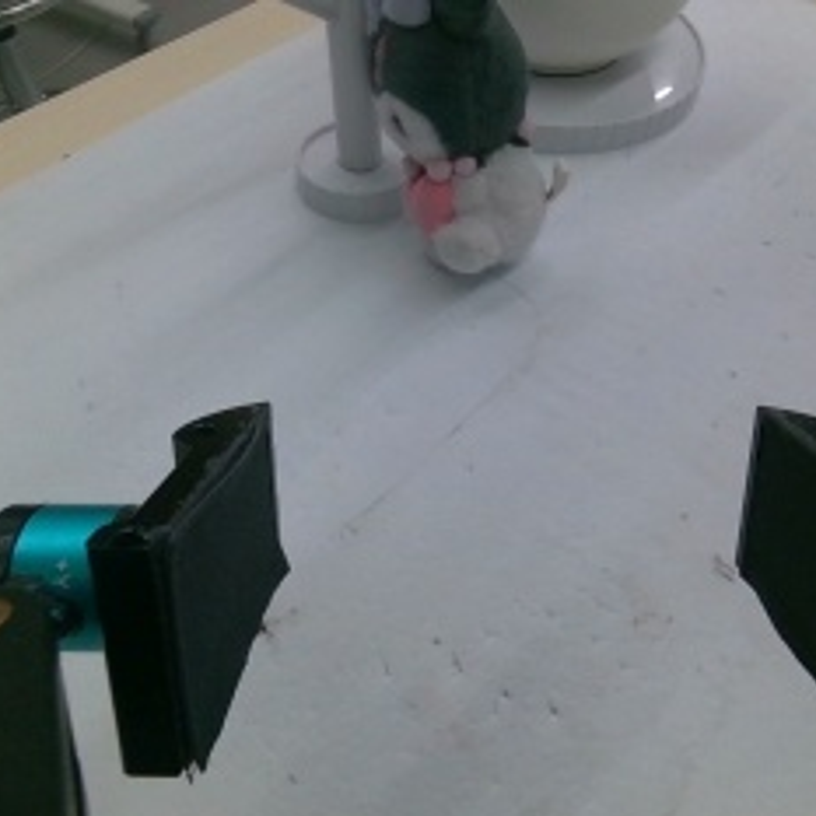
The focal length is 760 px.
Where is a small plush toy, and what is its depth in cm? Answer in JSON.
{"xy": [450, 68], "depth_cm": 25.4}
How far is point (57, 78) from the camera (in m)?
1.50
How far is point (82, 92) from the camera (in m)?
0.42
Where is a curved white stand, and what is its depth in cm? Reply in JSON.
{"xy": [604, 110], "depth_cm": 36.8}
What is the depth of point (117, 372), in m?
0.28
